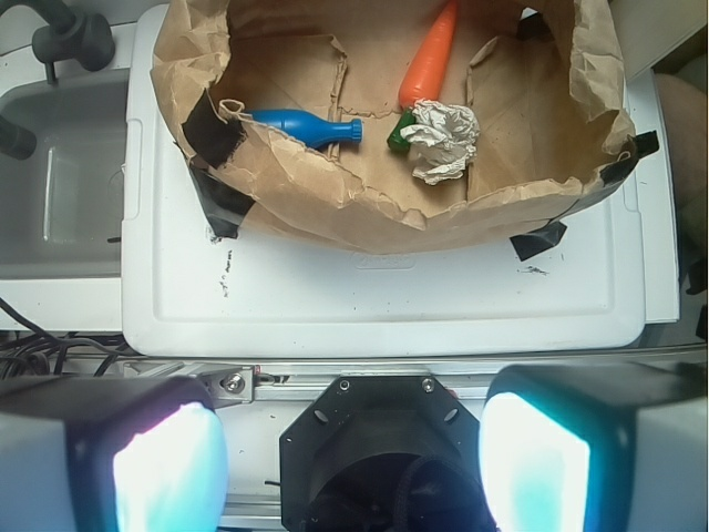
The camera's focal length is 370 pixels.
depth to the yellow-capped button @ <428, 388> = not in the image
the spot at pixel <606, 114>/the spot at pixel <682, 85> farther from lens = the spot at pixel <682, 85>
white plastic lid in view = 1
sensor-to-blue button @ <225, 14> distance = not in view
